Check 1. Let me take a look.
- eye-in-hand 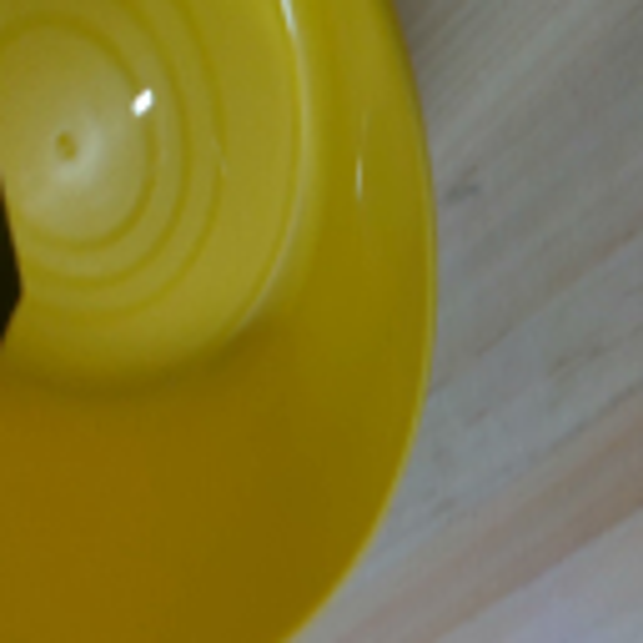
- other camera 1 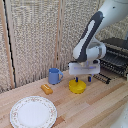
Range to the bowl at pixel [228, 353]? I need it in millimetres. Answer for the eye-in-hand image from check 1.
138 mm
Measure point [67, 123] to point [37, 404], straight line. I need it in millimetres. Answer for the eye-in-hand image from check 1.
47 mm
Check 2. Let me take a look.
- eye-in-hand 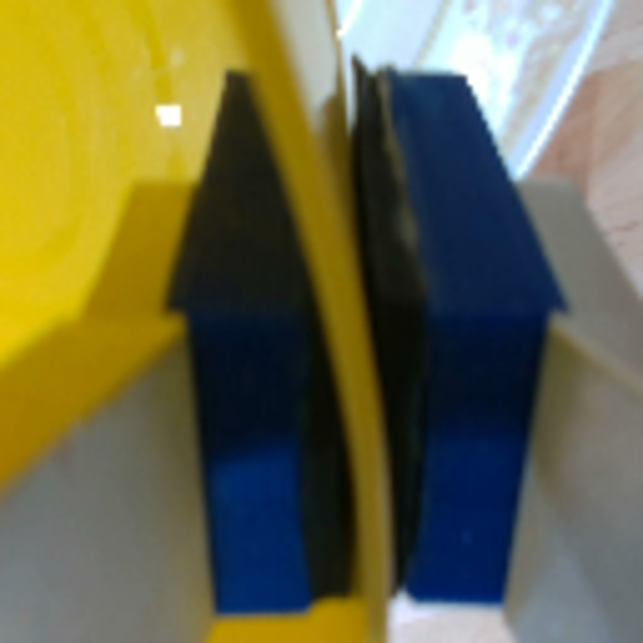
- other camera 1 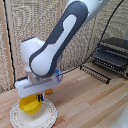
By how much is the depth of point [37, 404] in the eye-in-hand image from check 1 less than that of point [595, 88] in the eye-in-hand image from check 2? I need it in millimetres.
53 mm
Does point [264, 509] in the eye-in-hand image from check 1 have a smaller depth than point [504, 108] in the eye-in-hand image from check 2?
yep
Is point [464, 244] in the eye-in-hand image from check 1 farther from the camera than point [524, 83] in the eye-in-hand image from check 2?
nope
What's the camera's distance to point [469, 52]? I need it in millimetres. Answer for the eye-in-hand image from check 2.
170 mm
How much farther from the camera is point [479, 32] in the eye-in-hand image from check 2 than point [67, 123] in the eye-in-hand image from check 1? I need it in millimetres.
52 mm
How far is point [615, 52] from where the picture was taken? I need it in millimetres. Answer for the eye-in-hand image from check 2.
183 mm
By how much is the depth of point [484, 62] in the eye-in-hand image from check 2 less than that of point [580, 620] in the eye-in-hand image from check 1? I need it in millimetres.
35 mm
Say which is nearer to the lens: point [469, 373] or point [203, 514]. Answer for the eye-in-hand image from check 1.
point [203, 514]
